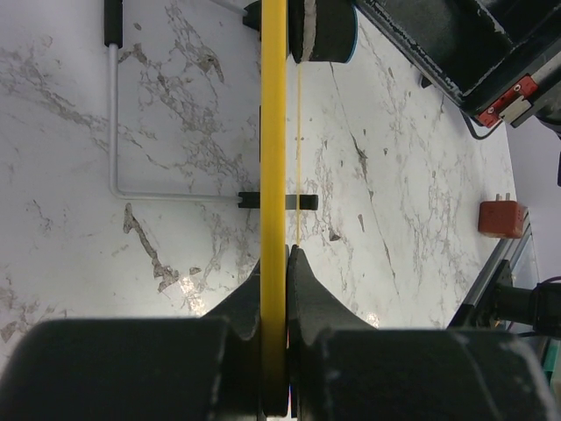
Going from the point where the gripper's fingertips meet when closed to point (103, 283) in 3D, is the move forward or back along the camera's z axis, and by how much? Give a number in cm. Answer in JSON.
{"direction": "forward", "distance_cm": 6.0}

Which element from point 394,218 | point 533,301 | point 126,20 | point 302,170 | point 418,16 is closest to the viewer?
point 418,16

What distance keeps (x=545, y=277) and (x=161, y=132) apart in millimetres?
1008

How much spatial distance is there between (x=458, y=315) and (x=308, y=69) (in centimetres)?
46.3

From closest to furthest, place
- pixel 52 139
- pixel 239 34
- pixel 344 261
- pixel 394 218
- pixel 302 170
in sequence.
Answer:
pixel 52 139
pixel 239 34
pixel 302 170
pixel 344 261
pixel 394 218

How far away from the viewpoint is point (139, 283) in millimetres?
223

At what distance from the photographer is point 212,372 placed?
0.034 m

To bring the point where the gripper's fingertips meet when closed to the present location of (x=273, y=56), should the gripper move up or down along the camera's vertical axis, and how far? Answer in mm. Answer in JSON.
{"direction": "up", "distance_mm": 55}

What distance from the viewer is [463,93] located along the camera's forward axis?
0.406 ft

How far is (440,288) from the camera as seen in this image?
51.2cm

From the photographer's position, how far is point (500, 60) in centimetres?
11.7

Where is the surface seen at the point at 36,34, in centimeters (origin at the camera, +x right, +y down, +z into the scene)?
(-13.8, -9.8, 18.8)

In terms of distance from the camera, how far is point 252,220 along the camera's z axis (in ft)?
0.932

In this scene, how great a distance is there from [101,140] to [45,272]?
0.270ft

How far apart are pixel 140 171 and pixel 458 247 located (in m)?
0.510

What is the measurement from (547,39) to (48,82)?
23.3 centimetres

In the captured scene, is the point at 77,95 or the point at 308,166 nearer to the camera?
the point at 77,95

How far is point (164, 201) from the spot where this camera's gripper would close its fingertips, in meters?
0.121

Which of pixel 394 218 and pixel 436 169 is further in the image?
pixel 436 169

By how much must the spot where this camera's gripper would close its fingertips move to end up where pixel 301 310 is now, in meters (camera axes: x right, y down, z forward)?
(0.006, 0.005, -0.068)

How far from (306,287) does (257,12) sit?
26.1 centimetres

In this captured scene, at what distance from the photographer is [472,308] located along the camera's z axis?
0.577 m

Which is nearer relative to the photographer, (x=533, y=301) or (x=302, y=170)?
(x=302, y=170)

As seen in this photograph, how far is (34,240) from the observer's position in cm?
18.6

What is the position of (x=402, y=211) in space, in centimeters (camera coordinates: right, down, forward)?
(15.0, 0.0, 44.0)

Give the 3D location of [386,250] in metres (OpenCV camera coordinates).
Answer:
(0.121, 0.046, 0.414)

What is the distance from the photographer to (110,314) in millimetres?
211
